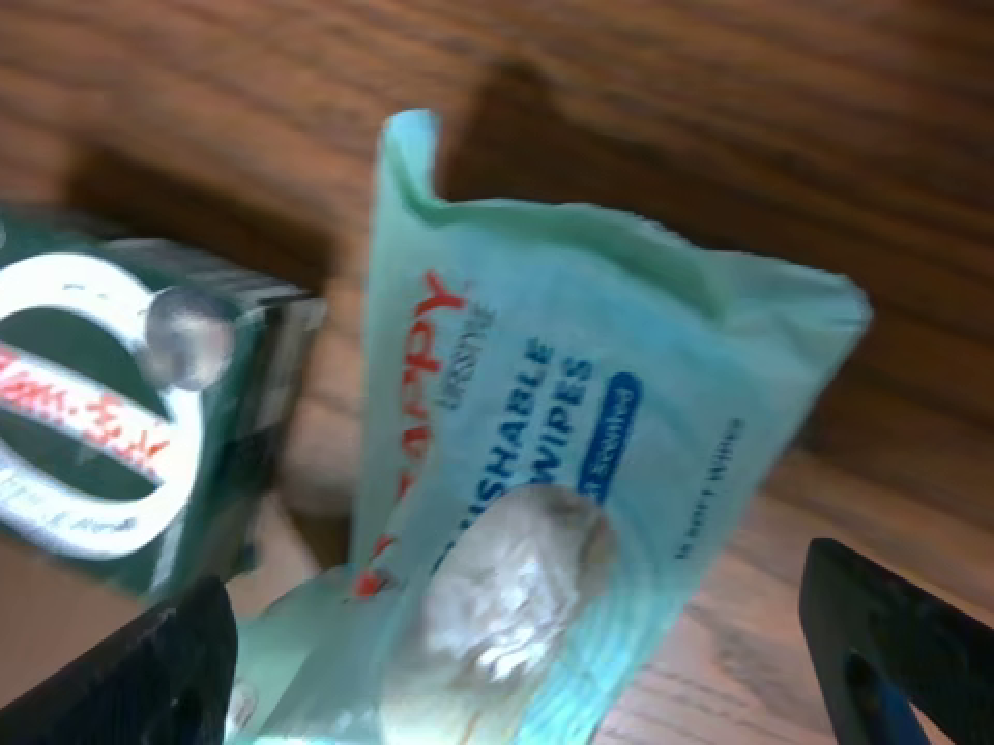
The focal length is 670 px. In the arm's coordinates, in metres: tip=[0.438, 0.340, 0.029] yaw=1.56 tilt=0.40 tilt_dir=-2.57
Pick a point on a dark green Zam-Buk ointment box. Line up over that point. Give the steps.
Dark green Zam-Buk ointment box: pixel (125, 348)
Going straight down, the gripper lands at: (493, 615)
Error right in the picture ≈ -0.067 m
Error up in the picture ≈ 0.036 m
Picture right, in the arm's axes = (cos(yaw), sin(yaw)) = (cos(1.56), sin(1.56)) = (0.011, 1.000)
Picture up, in the arm's axes = (-sin(yaw), cos(yaw)) = (-1.000, 0.011)
Move = error right × picture right + error up × picture up = -0.067 × (0.011, 1.000) + 0.036 × (-1.000, 0.011) = (-0.037, -0.067) m
New position = tip + move = (0.438, 0.340) + (-0.037, -0.067) = (0.401, 0.273) m
Length of the move = √((-0.037)² + (-0.067)²) = 0.077 m
Lined up before moving (within 0.02 m)? 0.077 ≥ 0.02, so no
